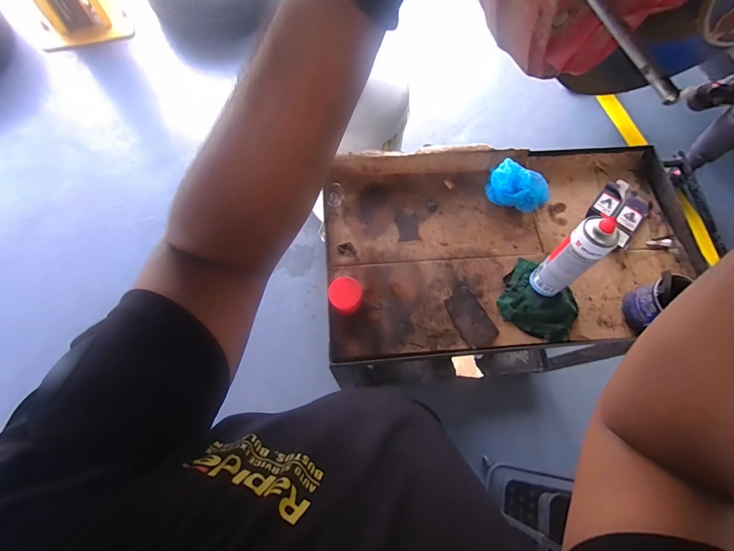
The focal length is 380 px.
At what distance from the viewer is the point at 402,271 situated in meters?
0.796

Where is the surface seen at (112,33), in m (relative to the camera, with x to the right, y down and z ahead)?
(-1.413, -1.345, 2.082)

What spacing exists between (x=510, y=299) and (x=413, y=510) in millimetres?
587

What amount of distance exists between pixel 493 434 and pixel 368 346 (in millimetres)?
941

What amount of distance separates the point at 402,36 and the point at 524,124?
0.756 meters

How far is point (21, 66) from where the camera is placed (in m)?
1.970

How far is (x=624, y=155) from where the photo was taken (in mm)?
920

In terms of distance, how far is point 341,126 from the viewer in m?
0.240

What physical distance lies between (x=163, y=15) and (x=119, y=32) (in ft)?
0.884

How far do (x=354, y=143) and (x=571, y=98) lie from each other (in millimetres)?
1631

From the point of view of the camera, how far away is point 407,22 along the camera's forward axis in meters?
1.832

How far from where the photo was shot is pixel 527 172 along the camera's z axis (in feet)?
2.772

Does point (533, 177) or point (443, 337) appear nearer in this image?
point (443, 337)

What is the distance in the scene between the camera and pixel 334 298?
0.731m

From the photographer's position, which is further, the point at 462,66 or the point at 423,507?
the point at 462,66

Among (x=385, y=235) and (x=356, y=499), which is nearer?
(x=356, y=499)

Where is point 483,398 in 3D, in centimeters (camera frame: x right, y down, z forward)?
(45.8, 48.5, 147.8)

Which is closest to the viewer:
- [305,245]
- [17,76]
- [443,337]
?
[443,337]

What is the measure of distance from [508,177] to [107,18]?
8.047 feet

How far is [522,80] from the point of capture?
201.7 cm

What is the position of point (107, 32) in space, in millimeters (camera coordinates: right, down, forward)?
(-1445, -1355, 2088)

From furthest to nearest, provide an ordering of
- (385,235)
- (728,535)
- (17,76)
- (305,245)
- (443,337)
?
(17,76)
(305,245)
(385,235)
(443,337)
(728,535)

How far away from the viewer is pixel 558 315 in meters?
0.756
